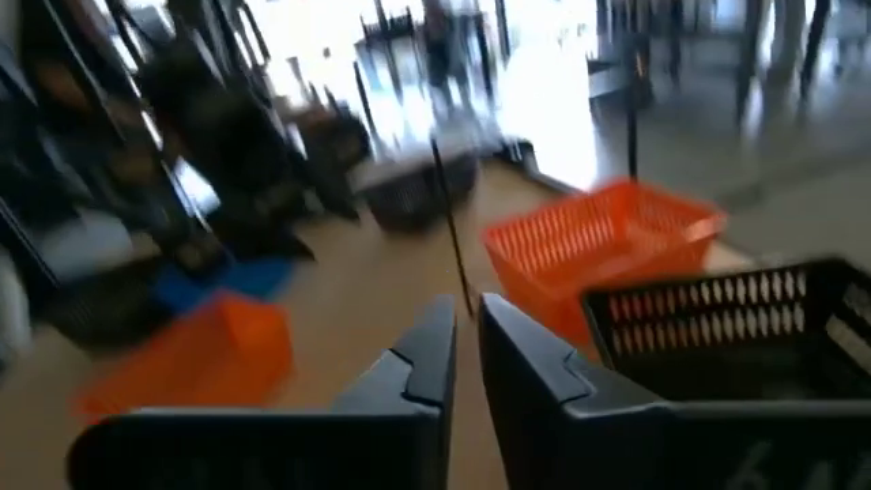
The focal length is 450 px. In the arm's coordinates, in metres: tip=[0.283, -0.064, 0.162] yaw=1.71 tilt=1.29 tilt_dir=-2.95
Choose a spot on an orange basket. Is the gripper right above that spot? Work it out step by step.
Orange basket: pixel (618, 236)
Going straight down, the gripper lands: below the picture
Error right in the picture ≈ 0.115 m
Error up in the picture ≈ 0.220 m
Picture right, in the arm's axes = (cos(yaw), sin(yaw)) = (cos(1.71), sin(1.71)) = (-0.139, 0.990)
Picture up, in the arm's axes = (-sin(yaw), cos(yaw)) = (-0.990, -0.139)
Move = error right * picture right + error up * picture up = 0.115 * (-0.139, 0.990) + 0.220 * (-0.990, -0.139) = (-0.234, 0.083) m
Target = tip + move = (0.283, -0.064) + (-0.234, 0.083) = (0.049, 0.019) m
Distance to move = sqrt((-0.234)^2 + 0.083^2) = 0.248 m
Lined up (within 0.02 m)? 0.248 >= 0.02, so no
